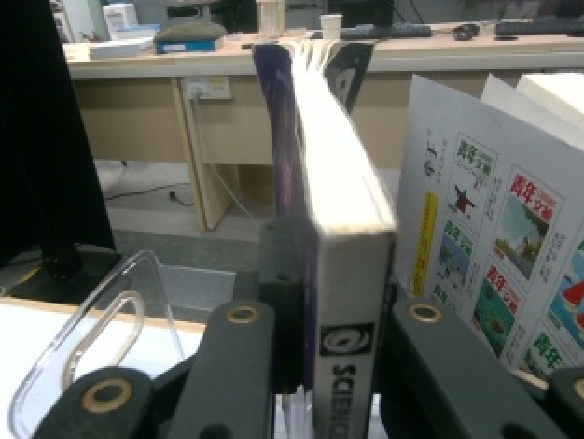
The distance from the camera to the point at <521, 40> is 50.6 inches.
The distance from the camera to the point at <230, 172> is 74.3 inches.
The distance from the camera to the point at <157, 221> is 74.1 inches.
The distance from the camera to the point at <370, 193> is 2.3 inches.
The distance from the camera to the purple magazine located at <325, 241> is 2.1 inches.
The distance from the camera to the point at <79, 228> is 55.8 inches.
